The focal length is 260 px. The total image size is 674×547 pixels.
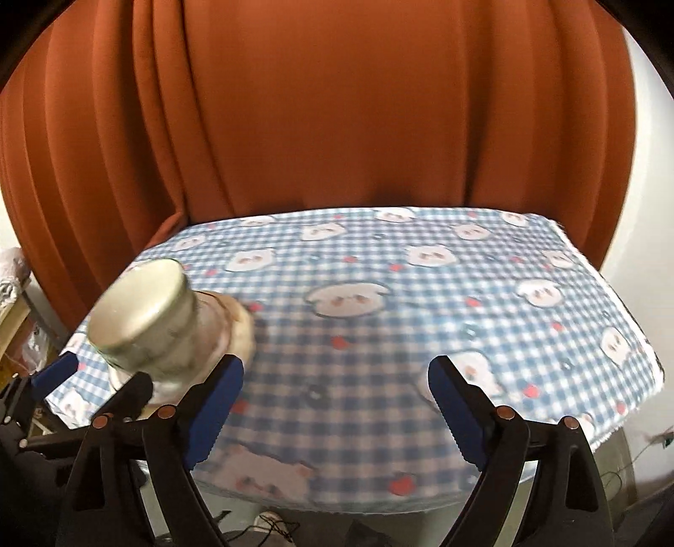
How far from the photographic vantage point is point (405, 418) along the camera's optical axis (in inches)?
8.97

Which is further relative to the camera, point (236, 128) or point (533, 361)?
point (236, 128)

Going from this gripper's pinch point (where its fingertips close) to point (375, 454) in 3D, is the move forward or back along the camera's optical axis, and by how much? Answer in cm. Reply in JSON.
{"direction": "forward", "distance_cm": 7.2}

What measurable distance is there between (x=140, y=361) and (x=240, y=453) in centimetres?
12.8

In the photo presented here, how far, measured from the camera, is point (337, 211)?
2.042 feet

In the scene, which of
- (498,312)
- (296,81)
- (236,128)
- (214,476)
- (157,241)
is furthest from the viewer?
(157,241)

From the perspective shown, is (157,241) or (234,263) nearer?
(234,263)

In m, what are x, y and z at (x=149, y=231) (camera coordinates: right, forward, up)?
(-0.557, 0.618, 0.171)

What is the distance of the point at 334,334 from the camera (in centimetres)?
32.0

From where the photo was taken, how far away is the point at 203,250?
52.0 centimetres

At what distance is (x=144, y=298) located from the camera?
0.233m

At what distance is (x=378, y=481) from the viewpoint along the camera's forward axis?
180 mm

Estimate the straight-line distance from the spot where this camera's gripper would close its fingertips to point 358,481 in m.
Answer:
0.145

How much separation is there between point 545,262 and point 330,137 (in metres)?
0.541

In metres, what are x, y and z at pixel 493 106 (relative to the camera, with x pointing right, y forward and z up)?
(0.374, 0.410, 0.430)

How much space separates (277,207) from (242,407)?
1.675 feet

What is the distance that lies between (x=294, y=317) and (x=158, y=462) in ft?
0.993

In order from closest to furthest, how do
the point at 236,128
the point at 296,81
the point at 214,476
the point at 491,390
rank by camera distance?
the point at 214,476
the point at 491,390
the point at 296,81
the point at 236,128

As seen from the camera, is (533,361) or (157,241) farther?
(157,241)

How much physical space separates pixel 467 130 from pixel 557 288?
39.8 cm

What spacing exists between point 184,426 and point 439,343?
11.54 inches

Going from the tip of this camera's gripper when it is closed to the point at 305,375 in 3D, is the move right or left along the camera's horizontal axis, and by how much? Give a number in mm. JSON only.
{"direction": "left", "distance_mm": 34}

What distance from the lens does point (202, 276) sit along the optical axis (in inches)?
17.45

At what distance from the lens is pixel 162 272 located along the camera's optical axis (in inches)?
9.10

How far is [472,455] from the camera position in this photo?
6.3 centimetres

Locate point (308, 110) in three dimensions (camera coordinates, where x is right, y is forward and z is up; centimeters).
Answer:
(-5.6, 45.9, 38.4)

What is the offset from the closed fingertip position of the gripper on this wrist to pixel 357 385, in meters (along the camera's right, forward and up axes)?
(0.022, 0.134, -0.067)
